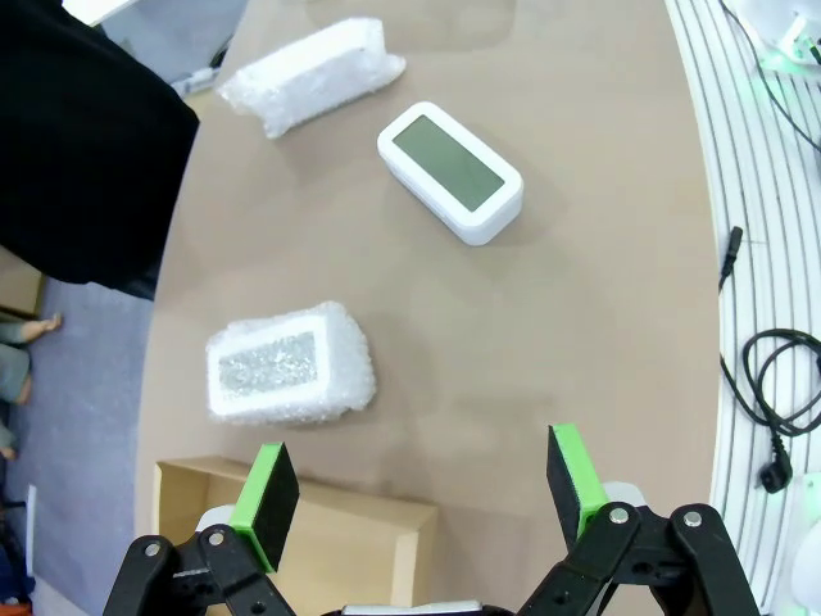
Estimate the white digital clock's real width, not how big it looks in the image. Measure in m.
about 0.075 m
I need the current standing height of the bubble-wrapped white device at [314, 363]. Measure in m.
about 0.073 m
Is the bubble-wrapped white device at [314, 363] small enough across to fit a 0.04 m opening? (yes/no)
no
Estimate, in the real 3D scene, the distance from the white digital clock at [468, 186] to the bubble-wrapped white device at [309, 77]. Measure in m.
about 0.205 m
